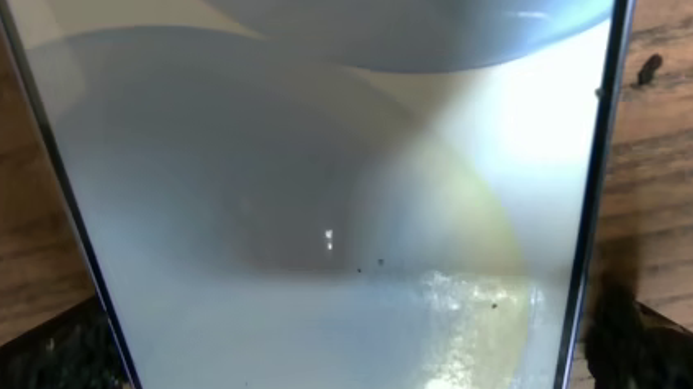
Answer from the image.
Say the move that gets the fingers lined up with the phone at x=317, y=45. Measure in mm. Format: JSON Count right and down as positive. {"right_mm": -6, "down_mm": -52}
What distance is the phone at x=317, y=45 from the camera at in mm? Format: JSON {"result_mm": 70}
